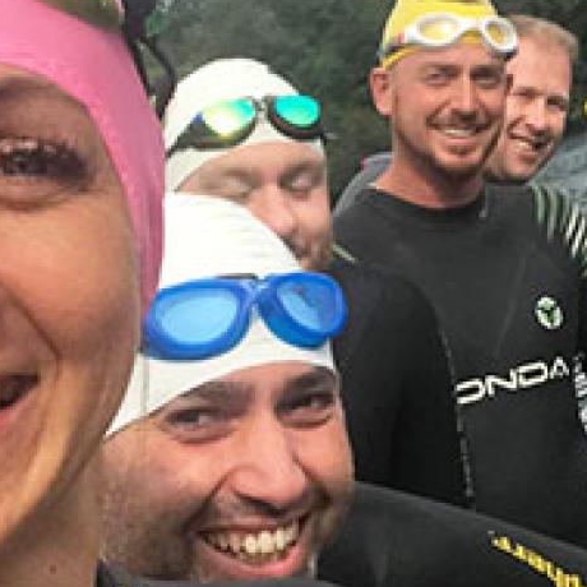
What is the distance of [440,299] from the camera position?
12.5 feet

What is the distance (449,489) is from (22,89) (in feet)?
6.64

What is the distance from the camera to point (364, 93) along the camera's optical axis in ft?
217

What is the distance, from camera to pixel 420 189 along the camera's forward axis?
3.91 meters

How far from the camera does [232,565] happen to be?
6.51 ft

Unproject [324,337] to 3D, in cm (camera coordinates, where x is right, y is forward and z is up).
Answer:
(5, 213, -7)

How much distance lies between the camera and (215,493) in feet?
6.51

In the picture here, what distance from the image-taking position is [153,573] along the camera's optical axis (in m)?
2.03

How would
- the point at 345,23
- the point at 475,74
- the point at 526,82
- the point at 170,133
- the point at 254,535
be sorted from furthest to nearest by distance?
the point at 345,23 > the point at 526,82 > the point at 475,74 > the point at 170,133 > the point at 254,535

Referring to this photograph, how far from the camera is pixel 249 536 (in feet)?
6.49

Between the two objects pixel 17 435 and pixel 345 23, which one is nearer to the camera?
pixel 17 435

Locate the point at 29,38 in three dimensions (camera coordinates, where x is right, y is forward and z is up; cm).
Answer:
(-23, 117, 22)

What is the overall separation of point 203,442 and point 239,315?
20 cm

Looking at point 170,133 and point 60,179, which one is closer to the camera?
point 60,179

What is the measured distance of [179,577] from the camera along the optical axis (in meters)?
2.03

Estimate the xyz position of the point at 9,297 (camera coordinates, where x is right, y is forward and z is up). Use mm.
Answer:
(-229, 1091, -4)

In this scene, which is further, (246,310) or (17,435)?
(246,310)

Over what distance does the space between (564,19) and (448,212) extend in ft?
217

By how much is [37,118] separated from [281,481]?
91 cm

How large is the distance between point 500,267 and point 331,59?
67.2 metres

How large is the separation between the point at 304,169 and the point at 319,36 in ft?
239

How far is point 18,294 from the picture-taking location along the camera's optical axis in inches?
43.2

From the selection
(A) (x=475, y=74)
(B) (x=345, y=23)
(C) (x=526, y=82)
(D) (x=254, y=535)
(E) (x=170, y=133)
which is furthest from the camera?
(B) (x=345, y=23)
